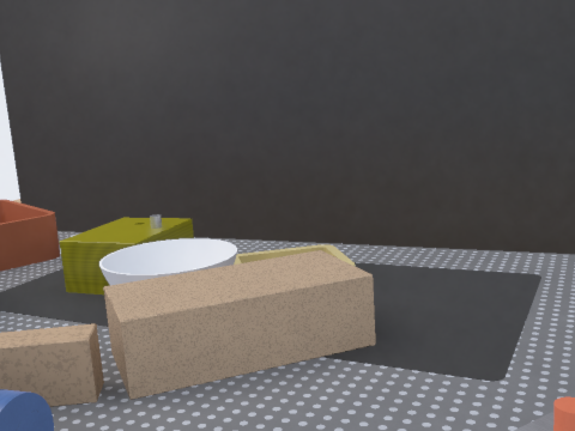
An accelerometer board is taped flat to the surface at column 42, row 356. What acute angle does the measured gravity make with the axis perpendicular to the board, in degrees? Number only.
90
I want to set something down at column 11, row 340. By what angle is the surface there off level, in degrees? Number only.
1
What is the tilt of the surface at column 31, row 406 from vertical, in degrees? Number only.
0
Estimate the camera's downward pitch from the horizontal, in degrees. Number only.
11
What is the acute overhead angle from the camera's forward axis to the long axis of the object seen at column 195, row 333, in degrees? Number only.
68
